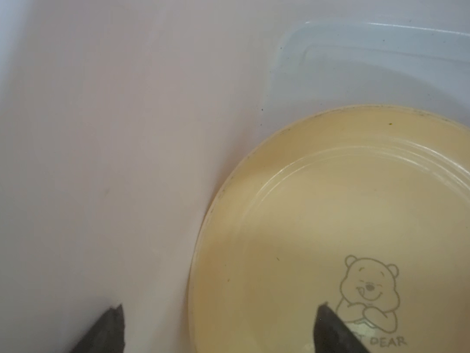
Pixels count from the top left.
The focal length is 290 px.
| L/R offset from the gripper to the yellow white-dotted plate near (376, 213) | Right: 9.9 centimeters. |
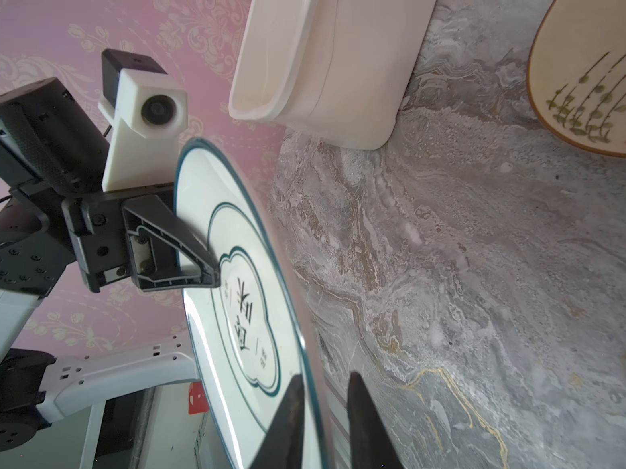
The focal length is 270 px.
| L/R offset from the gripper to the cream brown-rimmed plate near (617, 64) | Right: 22.2 centimeters. |
